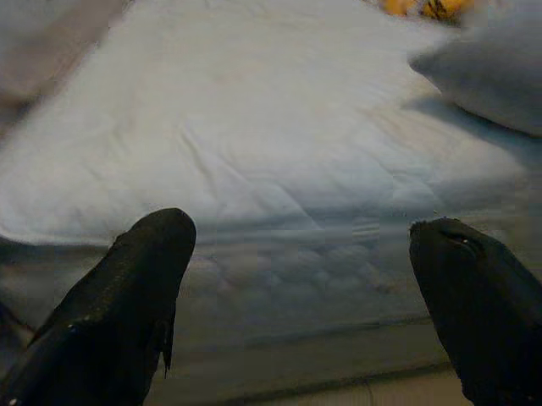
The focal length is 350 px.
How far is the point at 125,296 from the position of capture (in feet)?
0.205

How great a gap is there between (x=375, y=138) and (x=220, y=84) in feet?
0.982

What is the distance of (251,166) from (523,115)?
0.333 m

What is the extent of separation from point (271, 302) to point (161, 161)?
0.837 ft

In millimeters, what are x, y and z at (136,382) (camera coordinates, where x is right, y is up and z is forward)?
(-27, -35, 67)

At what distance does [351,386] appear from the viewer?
817mm

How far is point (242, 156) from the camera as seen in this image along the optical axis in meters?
0.469

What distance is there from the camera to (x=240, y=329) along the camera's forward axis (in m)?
0.553

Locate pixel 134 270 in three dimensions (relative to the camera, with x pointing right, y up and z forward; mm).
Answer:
(-27, -13, 68)

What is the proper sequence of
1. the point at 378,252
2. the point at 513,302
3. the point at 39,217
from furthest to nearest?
the point at 378,252 → the point at 39,217 → the point at 513,302

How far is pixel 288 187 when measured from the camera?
44.8cm

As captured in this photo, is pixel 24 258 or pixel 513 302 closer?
pixel 513 302

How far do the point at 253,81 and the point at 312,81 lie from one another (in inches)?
4.22

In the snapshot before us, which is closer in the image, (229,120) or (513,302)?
(513,302)

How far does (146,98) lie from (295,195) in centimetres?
32.5

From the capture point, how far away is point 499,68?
0.415 metres

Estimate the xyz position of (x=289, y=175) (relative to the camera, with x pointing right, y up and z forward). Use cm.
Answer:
(1.8, 3.8, 45.4)

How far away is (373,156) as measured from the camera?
1.541 feet

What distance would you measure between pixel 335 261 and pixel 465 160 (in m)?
0.221

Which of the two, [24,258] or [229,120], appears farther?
[229,120]

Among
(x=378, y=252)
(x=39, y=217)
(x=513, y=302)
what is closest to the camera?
(x=513, y=302)

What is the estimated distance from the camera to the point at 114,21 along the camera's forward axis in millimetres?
940

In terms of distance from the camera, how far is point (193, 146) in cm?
47.8
